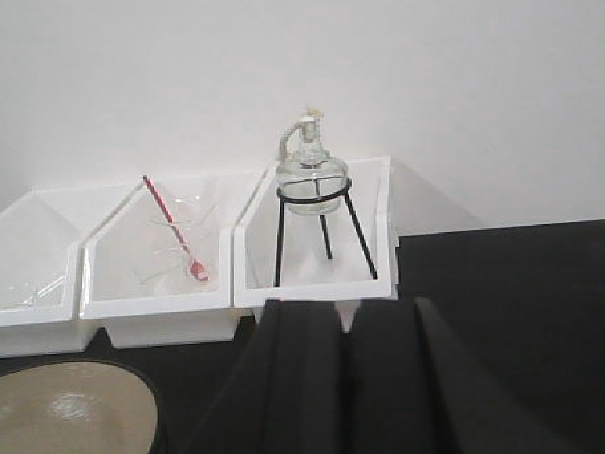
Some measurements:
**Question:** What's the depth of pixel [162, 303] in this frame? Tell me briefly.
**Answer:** The distance between the lens and pixel [162, 303] is 0.663 metres.

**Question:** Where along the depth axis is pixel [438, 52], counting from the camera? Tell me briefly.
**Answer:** The depth at pixel [438, 52] is 0.741 metres.

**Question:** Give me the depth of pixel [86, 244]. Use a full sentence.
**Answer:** As far as I can tell, pixel [86, 244] is 0.699 metres from the camera.

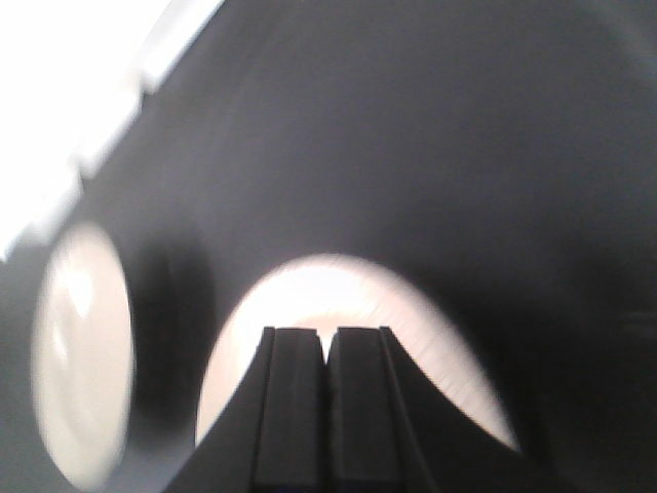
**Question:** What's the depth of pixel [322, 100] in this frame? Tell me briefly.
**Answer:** The distance between the lens and pixel [322, 100] is 0.345 metres.

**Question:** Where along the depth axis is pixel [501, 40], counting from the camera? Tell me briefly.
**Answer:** The depth at pixel [501, 40] is 0.262 metres.

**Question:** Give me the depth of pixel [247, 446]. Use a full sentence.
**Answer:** As far as I can tell, pixel [247, 446] is 0.076 metres from the camera.

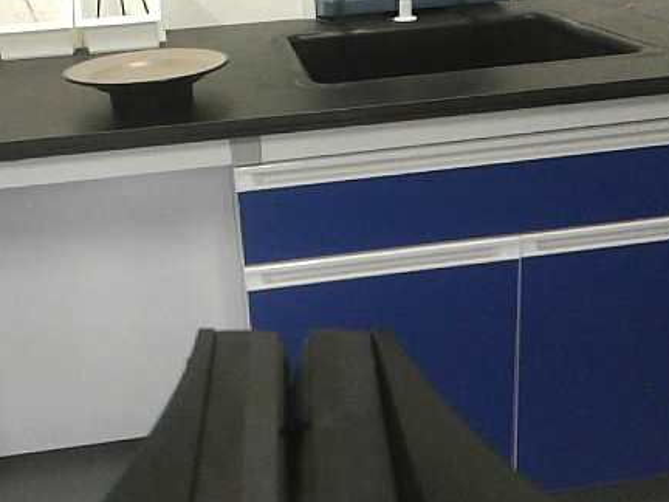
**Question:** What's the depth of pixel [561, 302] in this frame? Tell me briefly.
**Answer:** The distance between the lens and pixel [561, 302] is 1.143 metres.

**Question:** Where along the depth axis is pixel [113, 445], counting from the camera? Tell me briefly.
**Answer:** The depth at pixel [113, 445] is 1.571 metres.

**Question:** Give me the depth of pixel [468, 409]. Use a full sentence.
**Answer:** As far as I can tell, pixel [468, 409] is 1.195 metres from the camera.

